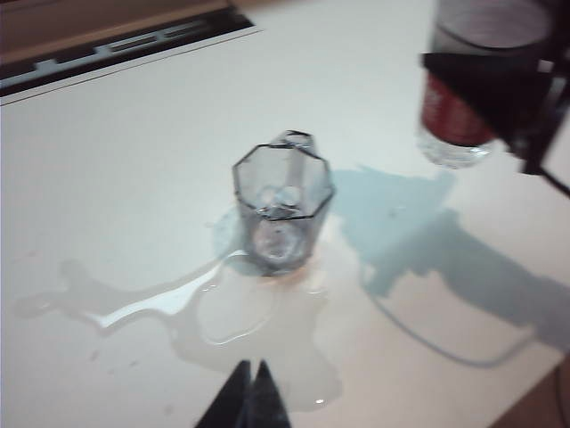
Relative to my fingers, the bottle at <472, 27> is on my right.
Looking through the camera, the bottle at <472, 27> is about 25 cm away.
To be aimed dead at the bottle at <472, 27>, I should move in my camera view up.
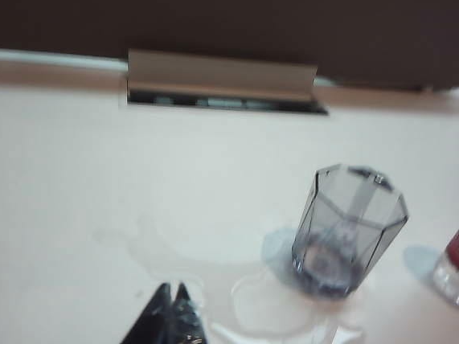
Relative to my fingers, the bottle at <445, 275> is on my right.
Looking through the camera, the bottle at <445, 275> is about 40 cm away.
